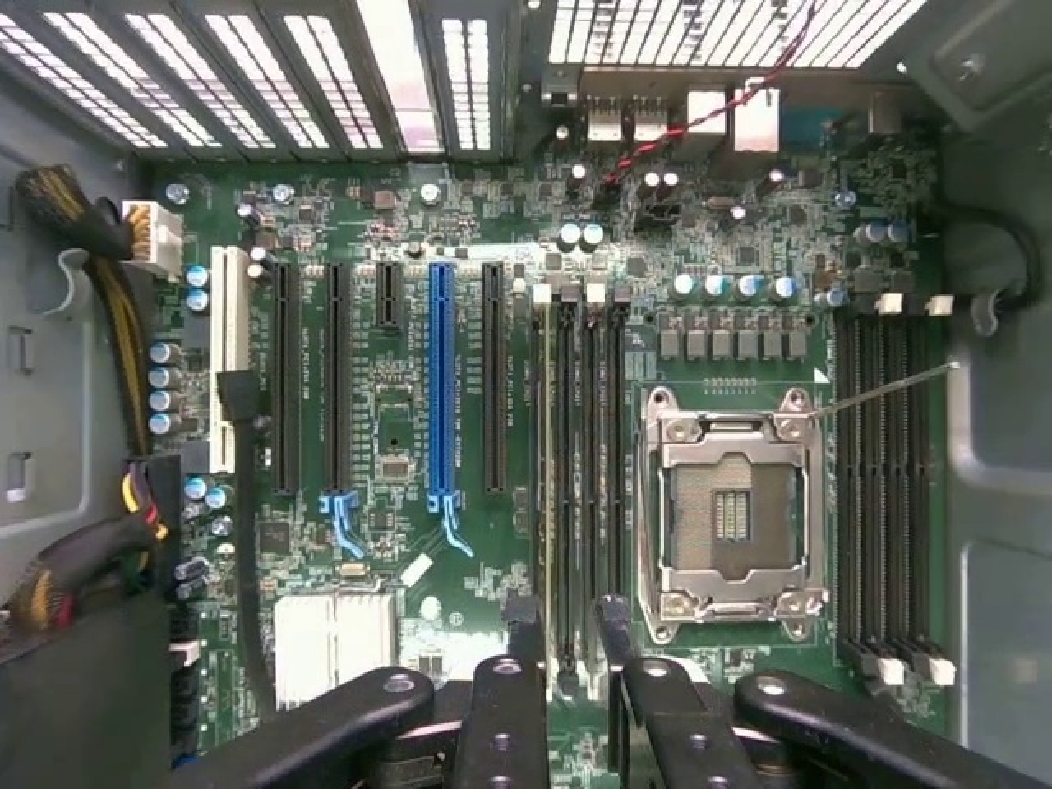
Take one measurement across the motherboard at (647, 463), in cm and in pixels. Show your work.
Physical size ≈ 30.8 cm
Edges: (186, 478), (942, 454)
Size in the image = sqrt((942 - 186)^2 + (478 - 454)^2) = 756 px
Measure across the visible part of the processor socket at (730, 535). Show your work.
Physical size ≈ 8.3 cm
Edges: (728, 413), (733, 622)
Size in the image = sqrt((733 - 728)^2 + (622 - 413)^2) = 209 px
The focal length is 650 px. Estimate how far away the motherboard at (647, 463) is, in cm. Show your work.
Distance from the camera = focal length * physical size / size in the image = 650 * 30.8 / 756 = 26.5 cm
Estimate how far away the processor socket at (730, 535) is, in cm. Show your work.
Distance from the camera = focal length * physical size / size in the image = 650 * 8.3 / 209 = 25.8 cm
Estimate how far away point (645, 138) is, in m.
0.249
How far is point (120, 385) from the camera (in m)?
0.246
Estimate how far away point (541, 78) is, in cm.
23.3
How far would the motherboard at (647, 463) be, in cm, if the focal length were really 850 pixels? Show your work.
Distance from the camera = focal length * physical size / size in the image = 850 * 30.8 / 756 = 34.6 cm
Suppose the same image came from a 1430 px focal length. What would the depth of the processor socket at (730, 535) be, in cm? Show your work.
Distance from the camera = focal length * physical size / size in the image = 1430 * 8.3 / 209 = 56.8 cm
